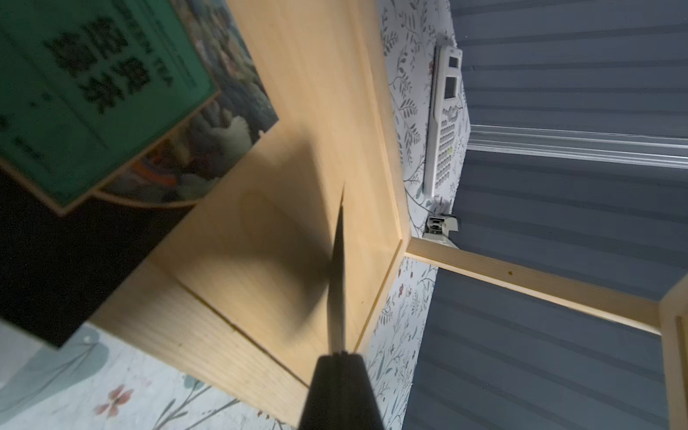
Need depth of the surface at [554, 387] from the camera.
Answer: Approx. 522mm.
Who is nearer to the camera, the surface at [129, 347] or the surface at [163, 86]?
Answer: The surface at [163, 86].
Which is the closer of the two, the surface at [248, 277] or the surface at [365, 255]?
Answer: The surface at [248, 277].
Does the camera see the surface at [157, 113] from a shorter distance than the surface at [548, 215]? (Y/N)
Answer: Y.
